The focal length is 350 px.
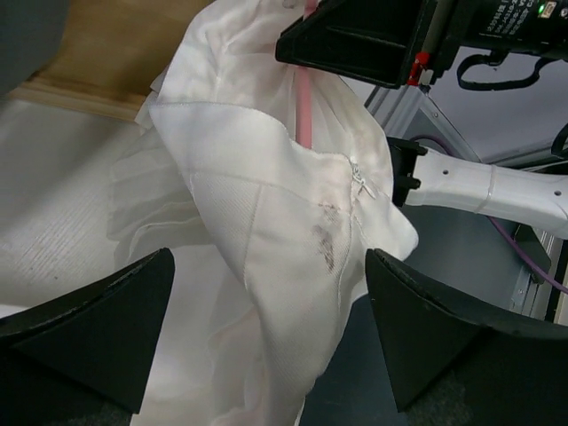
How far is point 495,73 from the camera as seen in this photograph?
0.590 m

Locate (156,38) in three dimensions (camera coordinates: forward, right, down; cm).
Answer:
(45.7, -16.6, -23.6)

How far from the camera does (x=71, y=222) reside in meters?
0.393

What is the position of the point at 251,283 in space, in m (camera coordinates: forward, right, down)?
(0.140, -0.012, 0.027)

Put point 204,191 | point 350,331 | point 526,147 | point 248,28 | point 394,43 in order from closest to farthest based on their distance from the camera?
point 204,191
point 394,43
point 248,28
point 350,331
point 526,147

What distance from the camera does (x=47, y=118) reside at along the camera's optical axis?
0.396m

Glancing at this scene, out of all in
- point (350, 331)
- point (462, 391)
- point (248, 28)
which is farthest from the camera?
point (350, 331)

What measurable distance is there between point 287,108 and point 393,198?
0.247 metres

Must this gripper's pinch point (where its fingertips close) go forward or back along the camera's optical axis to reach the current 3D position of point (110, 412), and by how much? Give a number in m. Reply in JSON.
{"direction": "back", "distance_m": 0.053}

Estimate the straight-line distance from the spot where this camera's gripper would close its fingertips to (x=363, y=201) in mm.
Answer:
55

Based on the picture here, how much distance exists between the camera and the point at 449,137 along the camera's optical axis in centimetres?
70.8

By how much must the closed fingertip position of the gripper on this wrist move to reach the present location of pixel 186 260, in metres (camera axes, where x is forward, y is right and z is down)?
(0.289, -0.115, 0.038)

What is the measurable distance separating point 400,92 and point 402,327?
0.644 metres

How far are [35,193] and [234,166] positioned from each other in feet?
1.155

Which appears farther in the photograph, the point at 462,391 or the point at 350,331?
the point at 350,331

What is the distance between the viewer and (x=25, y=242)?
37.2 centimetres

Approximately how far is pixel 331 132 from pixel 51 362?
21.0 centimetres

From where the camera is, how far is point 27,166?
0.381 m

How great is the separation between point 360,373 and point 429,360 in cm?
50.8

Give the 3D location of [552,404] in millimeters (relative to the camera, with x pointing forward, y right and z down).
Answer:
(51, 40, 28)

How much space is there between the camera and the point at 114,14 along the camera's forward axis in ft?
1.433

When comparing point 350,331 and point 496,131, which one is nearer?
point 350,331

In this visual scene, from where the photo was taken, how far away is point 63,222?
0.390 meters

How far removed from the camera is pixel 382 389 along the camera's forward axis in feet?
1.825

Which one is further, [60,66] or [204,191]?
[60,66]

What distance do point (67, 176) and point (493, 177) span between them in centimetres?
49.3

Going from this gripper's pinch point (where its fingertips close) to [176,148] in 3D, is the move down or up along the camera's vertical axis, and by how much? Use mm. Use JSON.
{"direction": "up", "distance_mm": 46}
